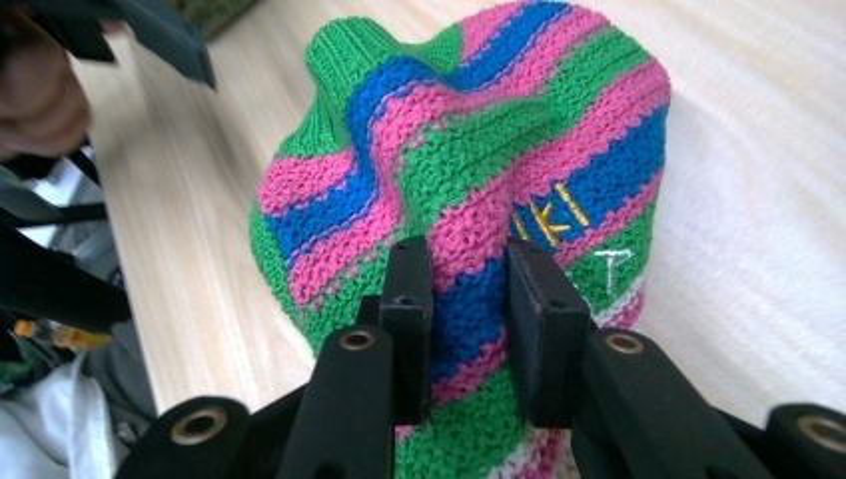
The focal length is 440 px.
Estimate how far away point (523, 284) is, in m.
0.080
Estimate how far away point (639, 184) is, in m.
0.112
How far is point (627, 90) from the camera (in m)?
0.121
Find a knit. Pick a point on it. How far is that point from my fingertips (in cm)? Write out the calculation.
Where the fingertips would meet: pixel (456, 264), depth ≈ 11.2 cm
Knit: pixel (477, 138), depth ≈ 9.5 cm
Ahead = object depth - fingertip depth = 9.5 - 11.2 = -1.7 cm
Right of the fingertips ≈ 0.3 cm
Down from the fingertips ≈ -2.8 cm
Distance = √(ahead² + right² + down²) = √((-1.7)² + 0.3² + (-2.8)²) = 3.3 cm
